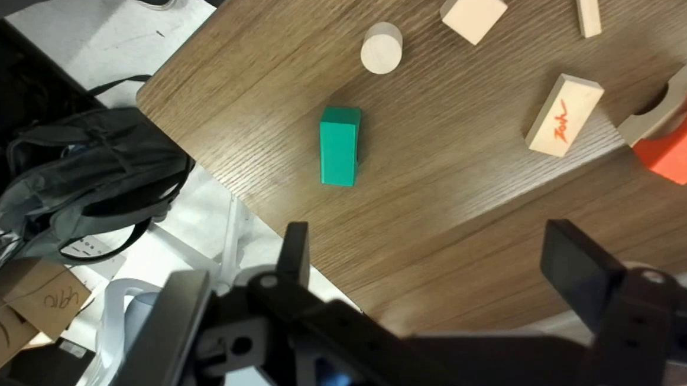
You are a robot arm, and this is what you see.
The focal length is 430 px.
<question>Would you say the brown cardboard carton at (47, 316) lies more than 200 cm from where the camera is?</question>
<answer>no</answer>
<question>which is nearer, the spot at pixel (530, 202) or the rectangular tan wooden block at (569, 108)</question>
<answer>the rectangular tan wooden block at (569, 108)</answer>
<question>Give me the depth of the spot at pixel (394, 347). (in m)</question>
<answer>0.082 m</answer>
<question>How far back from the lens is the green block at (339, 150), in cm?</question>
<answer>34.8 cm</answer>
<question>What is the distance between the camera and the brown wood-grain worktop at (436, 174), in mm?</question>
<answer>385 mm</answer>
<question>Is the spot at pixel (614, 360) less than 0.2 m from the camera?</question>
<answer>yes</answer>
